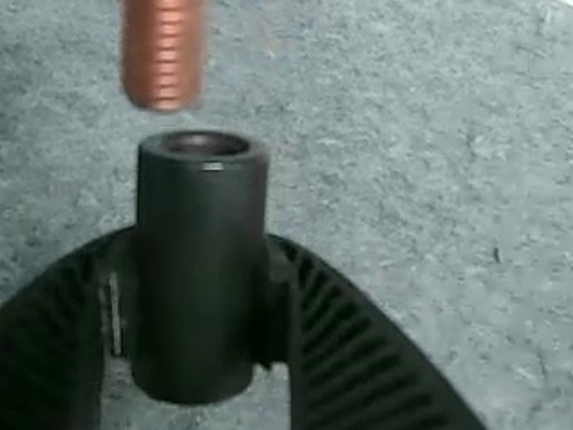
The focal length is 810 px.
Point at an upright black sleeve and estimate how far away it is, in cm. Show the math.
Pixel: (203, 243)
Edges: (195, 404), (207, 130)
Span in the image = sqrt((207 - 195)^2 + (404 - 130)^2) = 274 px
True span ≈ 4.2 cm
Distance from the camera = focal length * true span / span in the image = 810 * 4.2 / 274 = 12.4 cm
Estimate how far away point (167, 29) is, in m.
0.082
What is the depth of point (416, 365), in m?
0.095
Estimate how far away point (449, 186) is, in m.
0.310
